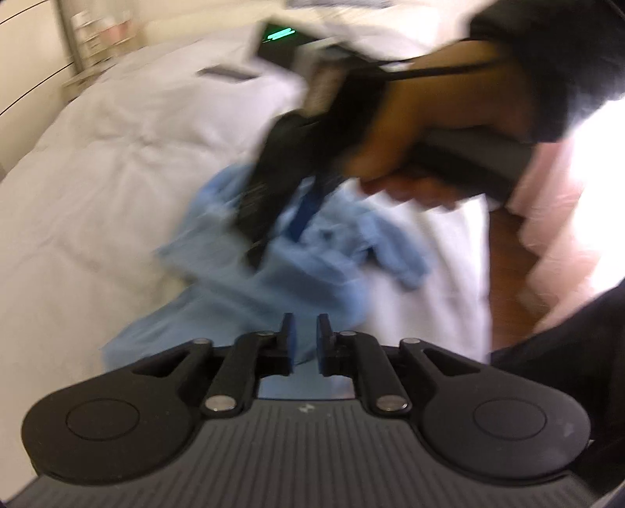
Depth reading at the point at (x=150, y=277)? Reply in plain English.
The range from the camera to the point at (x=150, y=277) is 30 cm.
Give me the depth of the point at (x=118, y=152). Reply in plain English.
The point at (x=118, y=152) has a depth from the camera of 49 cm.
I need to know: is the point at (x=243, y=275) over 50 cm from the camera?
No
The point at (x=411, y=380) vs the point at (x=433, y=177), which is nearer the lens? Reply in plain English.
Between the point at (x=411, y=380) and the point at (x=433, y=177), the one more in the foreground is the point at (x=411, y=380).
